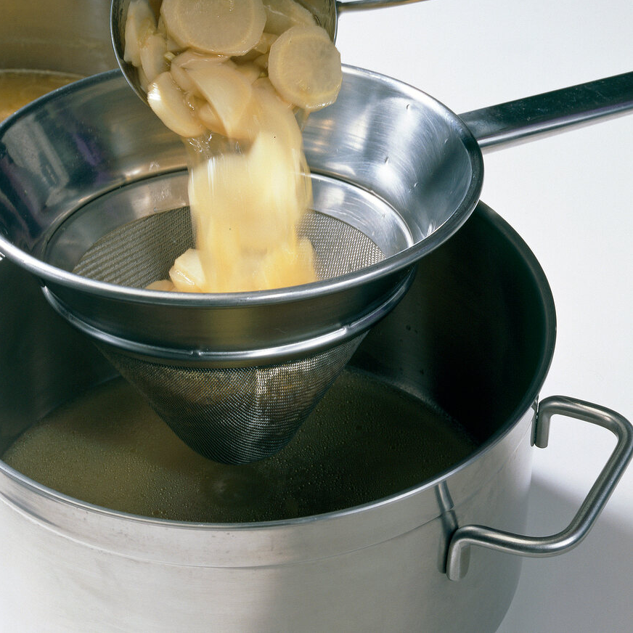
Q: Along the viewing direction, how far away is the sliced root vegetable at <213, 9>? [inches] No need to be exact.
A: 24 inches or so.
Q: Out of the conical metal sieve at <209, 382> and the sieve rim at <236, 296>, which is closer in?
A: The sieve rim is the nearer one.
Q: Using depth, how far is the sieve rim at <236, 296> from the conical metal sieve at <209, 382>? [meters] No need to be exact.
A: It comes to 0.09 meters.
